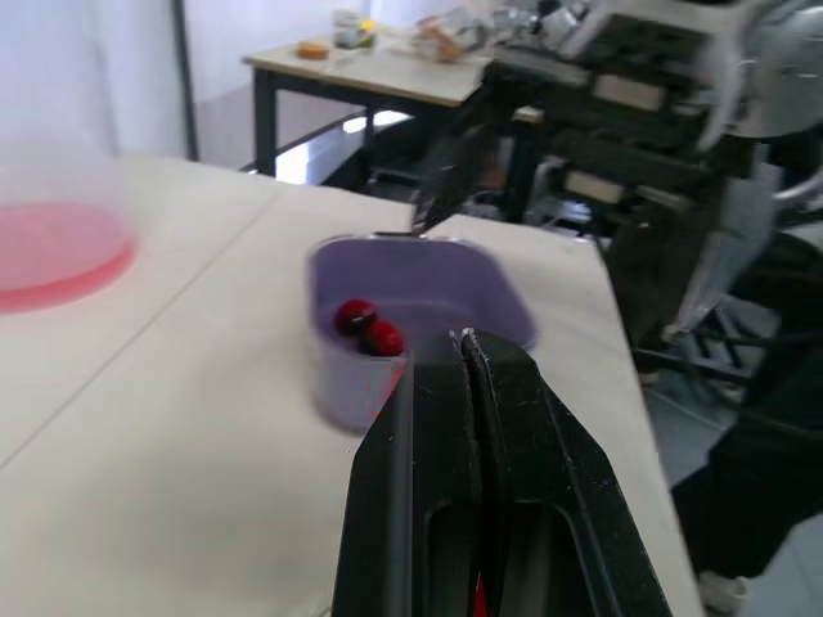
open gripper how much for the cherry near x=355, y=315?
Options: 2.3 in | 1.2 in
1.2 in

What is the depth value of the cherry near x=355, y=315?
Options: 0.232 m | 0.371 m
0.371 m

